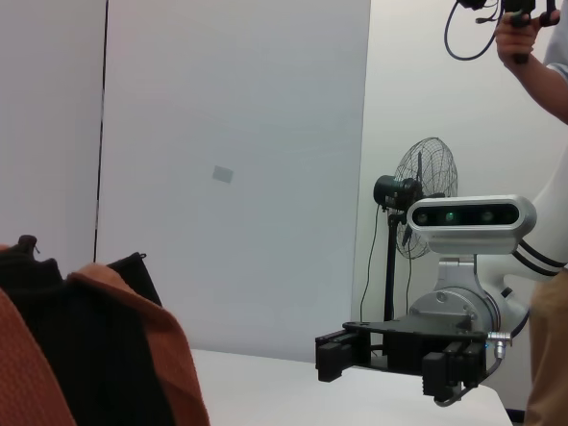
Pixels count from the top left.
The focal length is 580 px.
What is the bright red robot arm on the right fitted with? The robot arm is white, not red, and it has a camera bar and a black gripper.
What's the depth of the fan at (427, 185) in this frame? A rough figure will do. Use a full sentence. In this image, the depth of the fan at (427, 185) is roughly 2.1 m.
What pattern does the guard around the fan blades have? thin curved wires in a round cage
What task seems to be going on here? robot handling of a garment
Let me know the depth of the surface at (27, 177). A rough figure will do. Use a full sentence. The distance from the camera to the surface at (27, 177) is 0.8 m.
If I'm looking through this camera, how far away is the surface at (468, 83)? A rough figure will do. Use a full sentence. From where the picture was taken, the surface at (468, 83) is about 2.0 m away.
